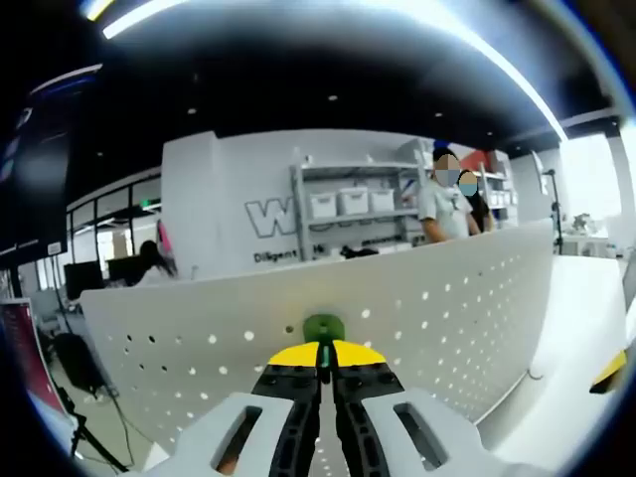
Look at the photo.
- Report the depth value at the white perforated mounting plate located at <447, 308>. Give it in cm.
= 15
- How far away from the viewer does point <473, 110> sit in cm?
= 208
- Depth reading at the green hook assembly located at <323, 327> in cm?
= 12
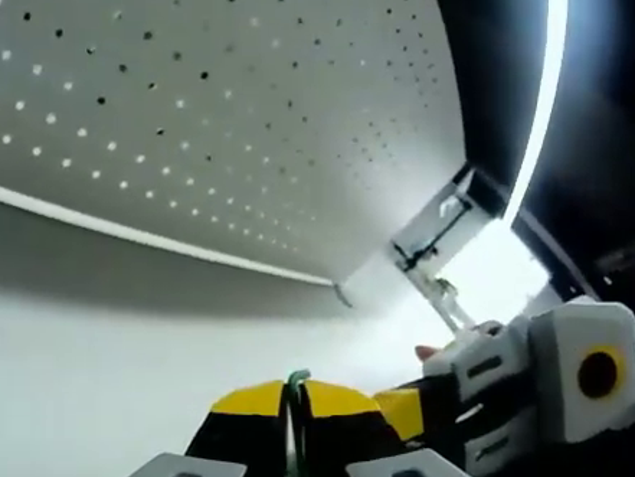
- Report the depth value at the upright white pegboard located at <183, 72>. Give it in cm.
= 17
- How far away from the viewer does point <195, 226> sit in cm?
= 28
- Depth reading at the tabletop located at <39, 360> in cm?
= 10
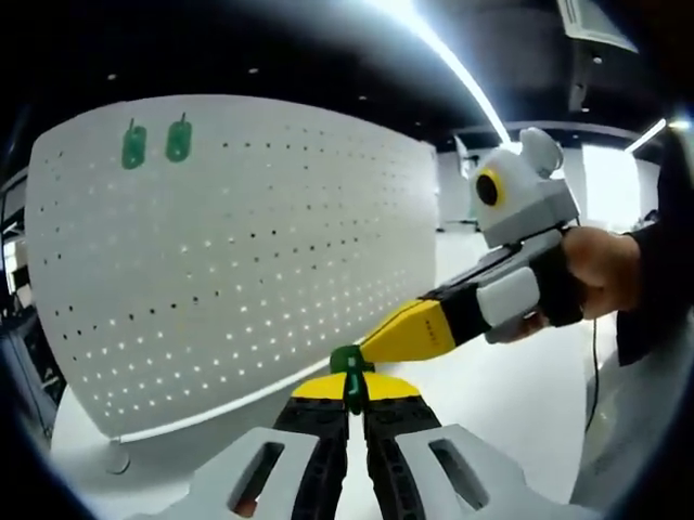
- Report the depth value at point <352, 207>. Give it in cm.
= 33
- How far away from the viewer does the small green hook located at <347, 366> sit in cm?
= 12
- Depth reading at the white pegboard mounting plate located at <271, 250> in cm?
= 25
